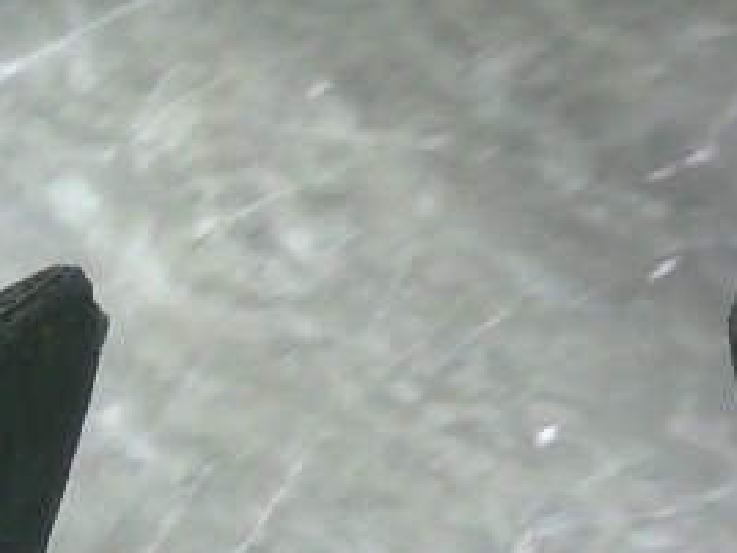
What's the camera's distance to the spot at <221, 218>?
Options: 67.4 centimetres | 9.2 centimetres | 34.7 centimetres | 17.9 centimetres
34.7 centimetres
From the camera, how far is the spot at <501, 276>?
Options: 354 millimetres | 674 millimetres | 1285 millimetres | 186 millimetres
354 millimetres
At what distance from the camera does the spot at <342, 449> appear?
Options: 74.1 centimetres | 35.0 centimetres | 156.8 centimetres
35.0 centimetres
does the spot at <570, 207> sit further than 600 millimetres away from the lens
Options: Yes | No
No
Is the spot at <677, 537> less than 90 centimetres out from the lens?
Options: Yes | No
Yes
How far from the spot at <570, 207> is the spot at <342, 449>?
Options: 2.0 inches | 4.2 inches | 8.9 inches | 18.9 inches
4.2 inches
